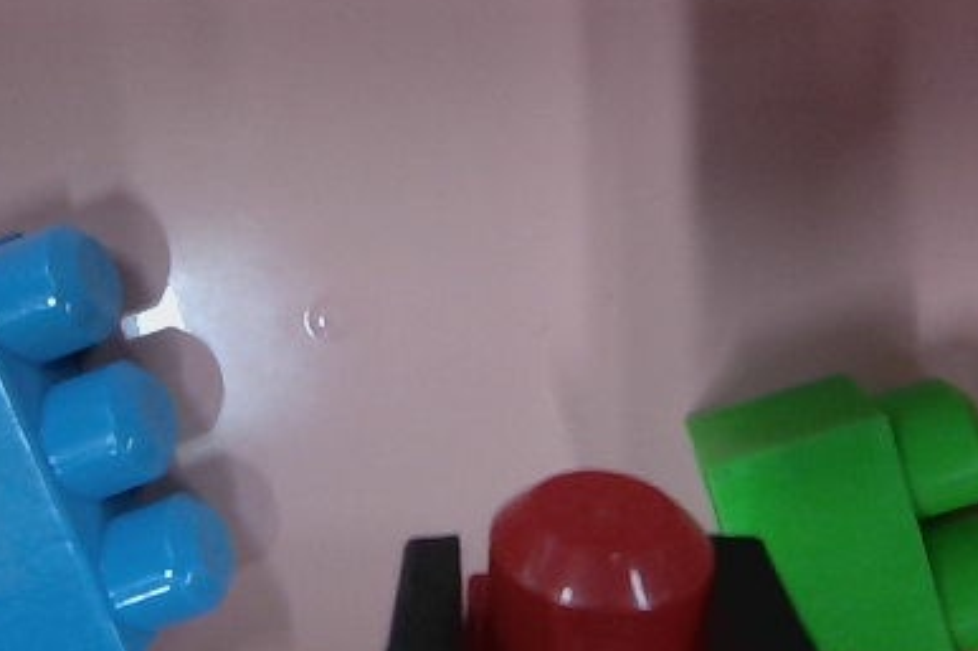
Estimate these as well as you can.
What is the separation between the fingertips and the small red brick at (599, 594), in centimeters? I'd put it at 3.7 centimeters.
